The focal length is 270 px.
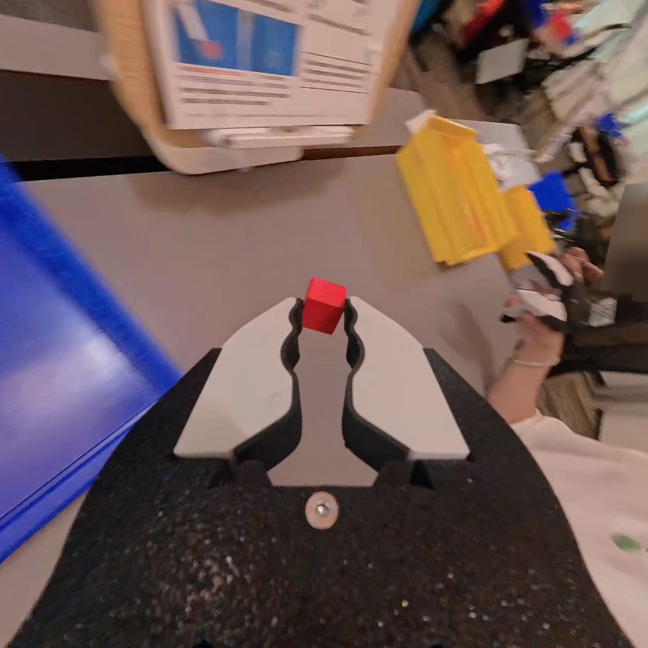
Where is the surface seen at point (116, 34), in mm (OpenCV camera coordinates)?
(-139, -194, 182)

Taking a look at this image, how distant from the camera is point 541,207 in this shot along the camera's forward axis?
1.370 metres

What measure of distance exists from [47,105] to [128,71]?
169mm

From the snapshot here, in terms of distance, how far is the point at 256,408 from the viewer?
7.2 centimetres

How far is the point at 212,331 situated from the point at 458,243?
0.506 meters

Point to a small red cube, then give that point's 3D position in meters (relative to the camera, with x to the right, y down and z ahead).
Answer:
(322,305), at (-0.001, -0.009, 0.139)

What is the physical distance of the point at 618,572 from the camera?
0.308 metres

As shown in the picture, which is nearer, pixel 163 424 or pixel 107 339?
pixel 163 424

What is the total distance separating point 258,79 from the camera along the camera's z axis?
0.844ft

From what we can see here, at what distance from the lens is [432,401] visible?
7.5cm

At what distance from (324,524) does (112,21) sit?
30.0cm

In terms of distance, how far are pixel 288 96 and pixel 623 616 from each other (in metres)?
0.643

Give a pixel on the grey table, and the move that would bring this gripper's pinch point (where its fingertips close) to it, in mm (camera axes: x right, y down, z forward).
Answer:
(227,252), offset (-124, -81, 207)

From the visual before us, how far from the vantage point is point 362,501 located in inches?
1.97

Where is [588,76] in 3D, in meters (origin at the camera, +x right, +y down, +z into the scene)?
(3.733, -3.485, 3.833)

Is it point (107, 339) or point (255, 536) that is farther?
point (107, 339)

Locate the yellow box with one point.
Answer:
(462, 199)

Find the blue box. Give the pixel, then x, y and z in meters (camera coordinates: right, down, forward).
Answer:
(52, 333), at (-0.238, 0.008, 0.239)

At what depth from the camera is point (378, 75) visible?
1.174ft

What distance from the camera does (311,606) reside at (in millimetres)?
39

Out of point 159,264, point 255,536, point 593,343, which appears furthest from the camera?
point 593,343
